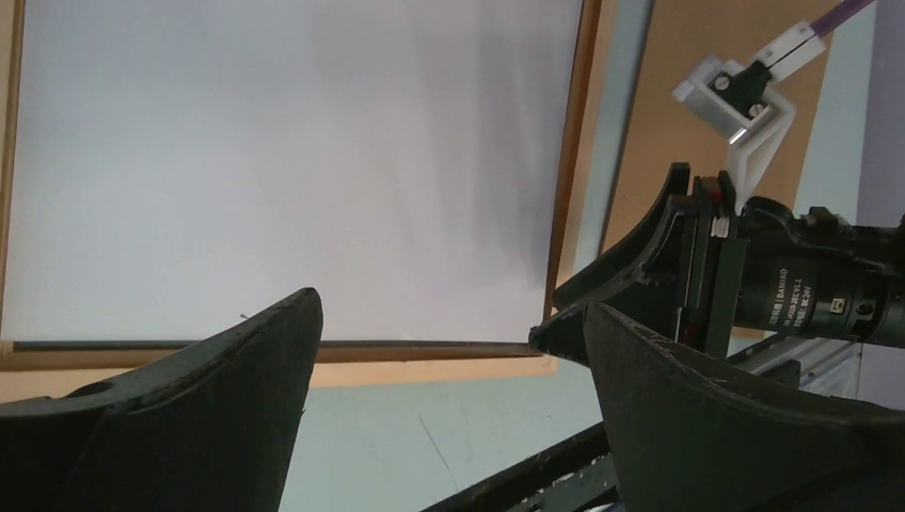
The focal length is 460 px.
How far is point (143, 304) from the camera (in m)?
0.227
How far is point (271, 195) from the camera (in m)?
0.251
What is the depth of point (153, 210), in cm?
22.4
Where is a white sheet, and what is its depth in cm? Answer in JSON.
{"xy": [287, 159], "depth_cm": 25.3}
